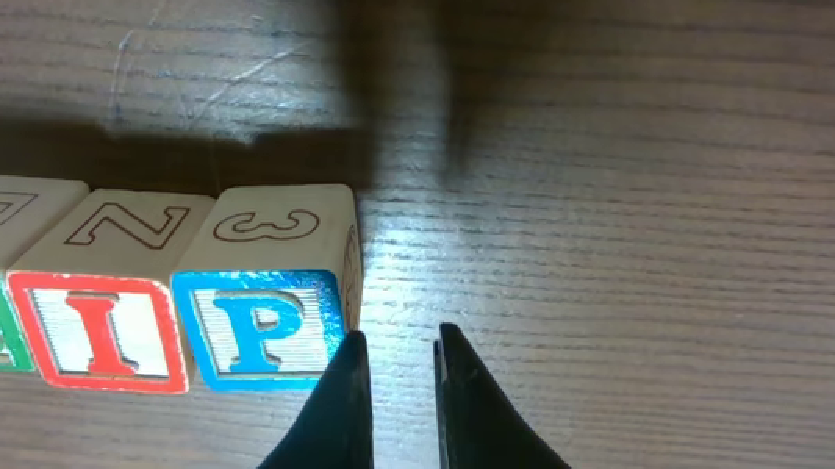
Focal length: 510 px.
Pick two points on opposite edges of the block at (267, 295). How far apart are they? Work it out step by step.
Physical span ≈ 4.1 cm
Edge pixels: (263, 188), (271, 388)
Span in the image = √((271 − 263)² + (388 − 188)²) = 200 px
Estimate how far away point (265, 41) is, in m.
0.099
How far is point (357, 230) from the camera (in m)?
0.116
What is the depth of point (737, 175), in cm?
10.9
